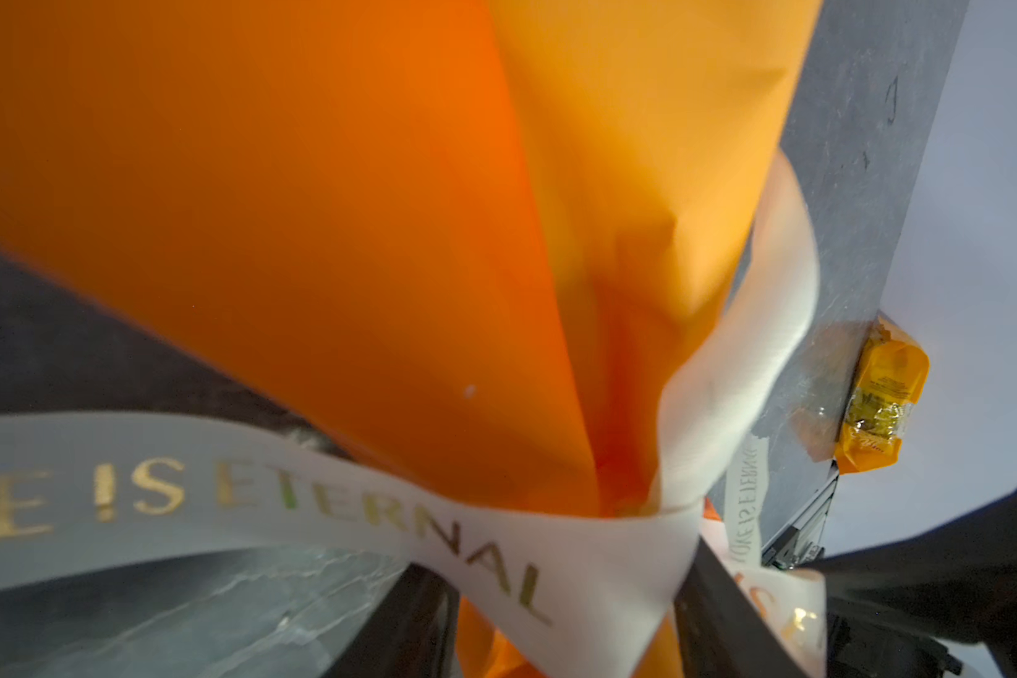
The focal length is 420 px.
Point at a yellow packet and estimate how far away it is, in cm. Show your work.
Pixel: (892, 368)
Endpoints: (858, 471), (905, 333)
Span in the image = √((905 − 858)² + (471 − 333)²) = 146 px
Physical span ≈ 17.8 cm
Depth = focal length × physical span ÷ span in the image = 420 × 17.8 ÷ 146 = 51.2 cm
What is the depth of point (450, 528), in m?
0.070
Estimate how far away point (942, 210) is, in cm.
57.0
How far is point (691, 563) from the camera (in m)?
0.079
